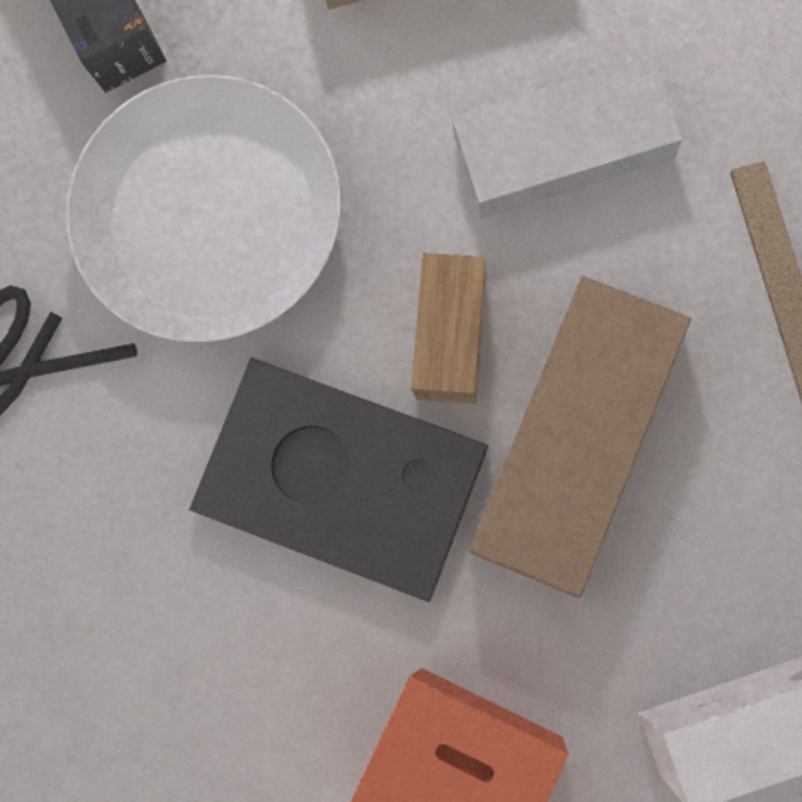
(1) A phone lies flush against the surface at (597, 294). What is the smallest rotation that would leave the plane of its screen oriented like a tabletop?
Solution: 0 degrees
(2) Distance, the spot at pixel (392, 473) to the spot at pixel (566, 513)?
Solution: 7.6 cm
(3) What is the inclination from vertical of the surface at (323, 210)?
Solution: 41 degrees
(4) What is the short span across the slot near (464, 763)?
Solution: 0.6 cm
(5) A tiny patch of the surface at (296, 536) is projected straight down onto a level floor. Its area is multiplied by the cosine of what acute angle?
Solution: 0 degrees
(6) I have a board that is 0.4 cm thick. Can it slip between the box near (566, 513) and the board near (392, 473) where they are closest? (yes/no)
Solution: yes
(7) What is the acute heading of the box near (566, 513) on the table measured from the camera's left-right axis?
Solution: 67 degrees
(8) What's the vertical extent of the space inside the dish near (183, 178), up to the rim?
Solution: 1.7 cm
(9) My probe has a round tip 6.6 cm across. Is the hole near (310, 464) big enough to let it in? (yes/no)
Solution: no
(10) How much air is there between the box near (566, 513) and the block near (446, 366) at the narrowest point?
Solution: 2.2 cm
